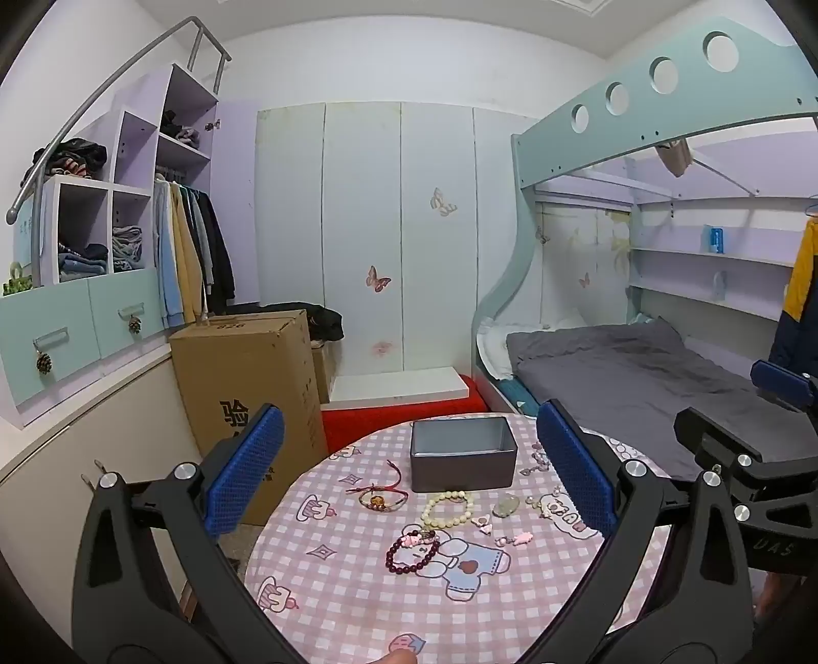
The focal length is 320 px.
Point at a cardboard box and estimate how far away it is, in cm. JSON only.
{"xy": [322, 349], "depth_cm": 130.5}
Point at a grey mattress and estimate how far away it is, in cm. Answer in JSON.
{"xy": [623, 381], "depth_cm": 102.9}
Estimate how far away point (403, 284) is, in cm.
159.9
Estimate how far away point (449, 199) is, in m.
1.537
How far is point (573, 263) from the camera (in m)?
1.678
